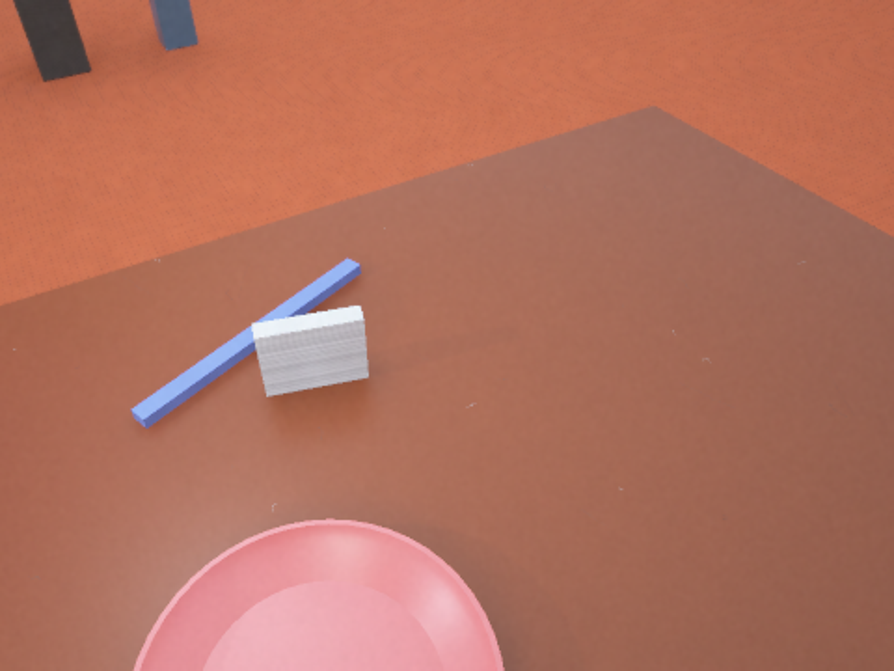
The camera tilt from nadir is 47 degrees.
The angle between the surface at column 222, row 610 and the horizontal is 36 degrees.
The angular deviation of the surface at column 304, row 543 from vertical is 48 degrees.
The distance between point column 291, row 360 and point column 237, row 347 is 2.5 in.
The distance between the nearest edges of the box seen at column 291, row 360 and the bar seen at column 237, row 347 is 1.2 in.
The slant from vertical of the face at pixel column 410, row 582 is 53 degrees.
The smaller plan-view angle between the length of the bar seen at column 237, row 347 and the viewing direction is 36 degrees.
